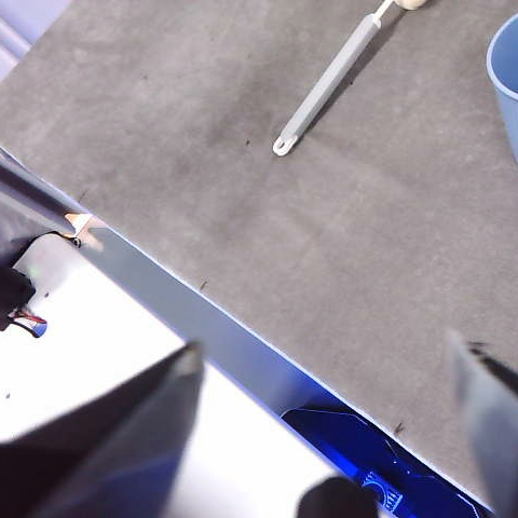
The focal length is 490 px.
How far must I push the gripper forward so the fingertips line up with the cup brush at pixel (328, 89)?
38.5 centimeters
From the wrist cam's point of view, where is the cup brush at pixel (328, 89) relative to the gripper's aim, horizontally and vertically?
0.1 centimeters left, then 5.4 centimeters up
